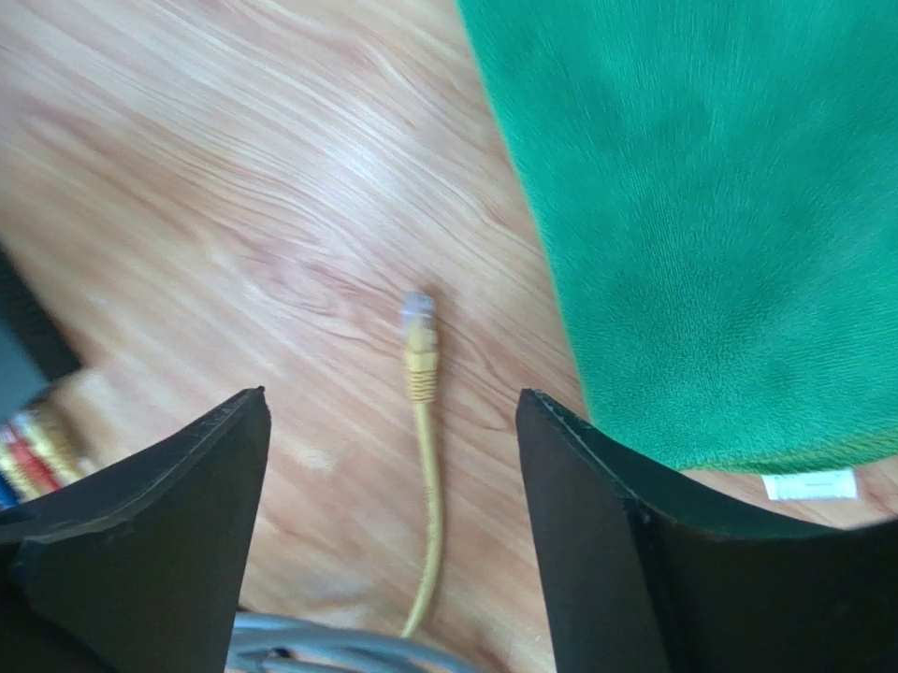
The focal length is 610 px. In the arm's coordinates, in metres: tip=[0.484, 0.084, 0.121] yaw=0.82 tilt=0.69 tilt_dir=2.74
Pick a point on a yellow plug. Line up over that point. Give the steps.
Yellow plug: pixel (419, 302)
Where the gripper would land: (457, 324)
Offset right in the image: about -0.015 m
Offset up in the image: about 0.008 m
Image right, in the arm's axes = (cos(yaw), sin(yaw)) = (cos(0.82), sin(0.82)) = (0.682, 0.731)
Image up, in the arm's axes = (-sin(yaw), cos(yaw)) = (-0.731, 0.682)
Move = offset right * image right + offset up * image up = -0.015 * (0.682, 0.731) + 0.008 * (-0.731, 0.682) = (-0.016, -0.006) m
Goal = tip + move = (0.484, 0.084) + (-0.016, -0.006) = (0.468, 0.078) m
Length of the move = sqrt((-0.016)^2 + (-0.006)^2) = 0.017 m
Already lined up (within 0.02 m)? 0.017 < 0.02, so yes
